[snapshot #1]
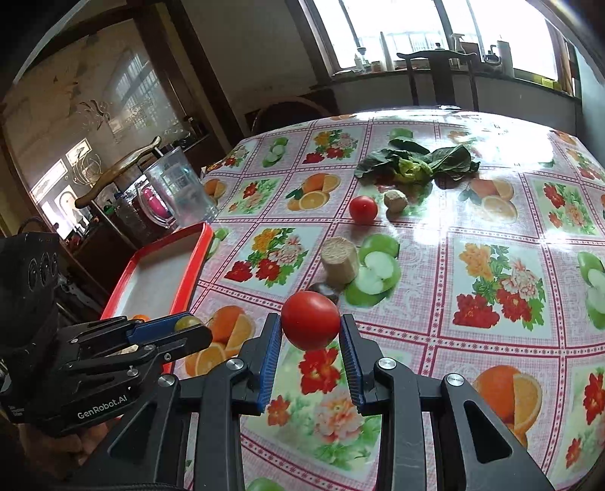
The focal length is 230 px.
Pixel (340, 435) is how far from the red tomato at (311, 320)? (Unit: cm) 9.1
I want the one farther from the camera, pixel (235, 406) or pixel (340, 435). pixel (340, 435)
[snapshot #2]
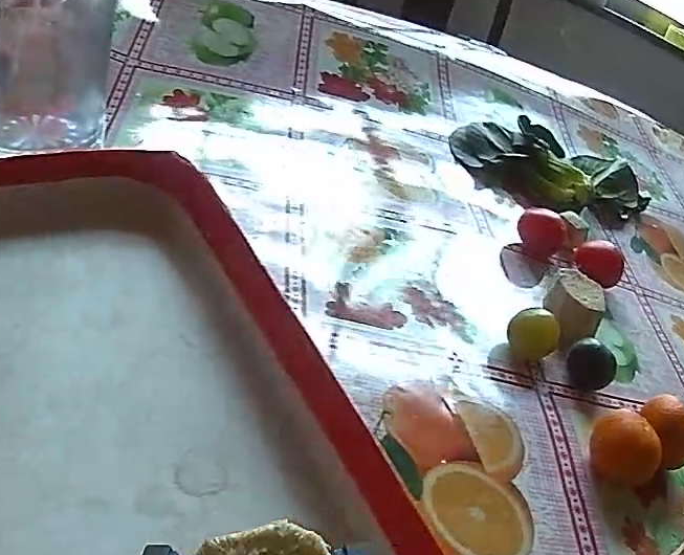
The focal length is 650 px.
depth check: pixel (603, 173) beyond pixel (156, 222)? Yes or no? Yes
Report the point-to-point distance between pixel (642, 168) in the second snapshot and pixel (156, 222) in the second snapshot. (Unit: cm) 48.4
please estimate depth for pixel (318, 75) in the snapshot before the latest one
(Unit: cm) 121.4
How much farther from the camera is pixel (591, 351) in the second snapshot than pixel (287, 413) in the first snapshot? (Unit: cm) 16.5
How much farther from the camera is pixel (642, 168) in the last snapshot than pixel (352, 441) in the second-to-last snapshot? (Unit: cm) 46.8
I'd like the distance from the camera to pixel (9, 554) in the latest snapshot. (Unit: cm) 16.0
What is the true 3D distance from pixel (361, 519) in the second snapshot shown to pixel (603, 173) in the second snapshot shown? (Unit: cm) 42.1
